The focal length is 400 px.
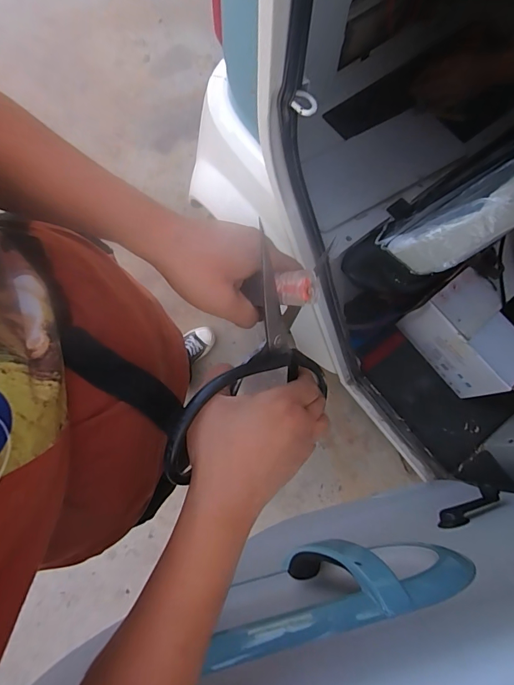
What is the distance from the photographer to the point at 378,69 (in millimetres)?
990

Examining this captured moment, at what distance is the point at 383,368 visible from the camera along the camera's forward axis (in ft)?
3.741

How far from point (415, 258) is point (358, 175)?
1.243ft

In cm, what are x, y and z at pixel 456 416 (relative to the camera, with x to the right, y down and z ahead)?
(53.9, 19.8, 105.9)

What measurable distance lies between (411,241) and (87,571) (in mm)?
1374

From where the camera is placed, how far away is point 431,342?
1.028m

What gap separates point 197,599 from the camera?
0.821 feet

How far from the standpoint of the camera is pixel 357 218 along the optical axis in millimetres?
880

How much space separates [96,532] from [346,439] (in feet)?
3.750

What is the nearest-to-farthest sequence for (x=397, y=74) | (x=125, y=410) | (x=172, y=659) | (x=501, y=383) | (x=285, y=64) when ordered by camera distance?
1. (x=172, y=659)
2. (x=125, y=410)
3. (x=285, y=64)
4. (x=501, y=383)
5. (x=397, y=74)

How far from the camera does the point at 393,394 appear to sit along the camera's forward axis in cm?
111.5

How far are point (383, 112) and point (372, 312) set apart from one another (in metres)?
0.515

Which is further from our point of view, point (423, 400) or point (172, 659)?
point (423, 400)

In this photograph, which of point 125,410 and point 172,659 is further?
point 125,410

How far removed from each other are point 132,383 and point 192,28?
7.477 ft

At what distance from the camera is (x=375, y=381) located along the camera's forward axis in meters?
1.132

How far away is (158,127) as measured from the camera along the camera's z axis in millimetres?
1745

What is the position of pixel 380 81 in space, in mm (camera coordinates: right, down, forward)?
(324, -681, 999)

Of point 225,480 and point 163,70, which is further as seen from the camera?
point 163,70

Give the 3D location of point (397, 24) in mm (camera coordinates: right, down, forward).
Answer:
(360, -814, 972)

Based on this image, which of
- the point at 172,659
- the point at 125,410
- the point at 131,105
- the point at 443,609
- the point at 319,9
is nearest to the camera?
the point at 172,659

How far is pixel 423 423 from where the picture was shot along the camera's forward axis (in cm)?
107.8

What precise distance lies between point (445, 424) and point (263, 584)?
0.728 m
